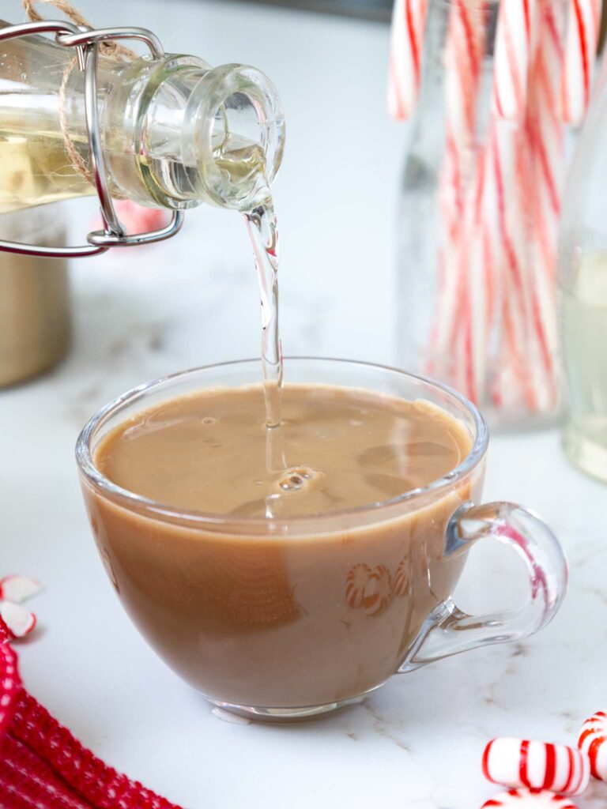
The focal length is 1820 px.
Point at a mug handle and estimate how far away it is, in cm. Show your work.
Location: (503, 622)
Edge pixels: (403, 672), (541, 520)
Apparent size = sqrt((541 - 403)^2 + (672 - 520)^2) = 205 px
Real size ≈ 4.6 cm
Depth = focal length * real size / apparent size = 1820 * 4.6 / 205 = 40.8 cm
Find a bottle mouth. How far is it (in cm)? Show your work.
Location: (239, 136)
Edge pixels: (237, 65), (240, 210)
Apparent size = sqrt((240 - 237)^2 + (210 - 65)^2) = 145 px
Real size ≈ 3.5 cm
Depth = focal length * real size / apparent size = 1820 * 3.5 / 145 = 43.9 cm
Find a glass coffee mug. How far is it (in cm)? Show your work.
Location: (311, 569)
Edge pixels: (104, 561), (566, 573)
Apparent size = sqrt((566 - 104)^2 + (573 - 561)^2) = 462 px
Real size ≈ 10.3 cm
Depth = focal length * real size / apparent size = 1820 * 10.3 / 462 = 40.6 cm
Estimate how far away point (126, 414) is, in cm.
45.4
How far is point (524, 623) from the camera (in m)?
0.411
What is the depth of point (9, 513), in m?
0.532
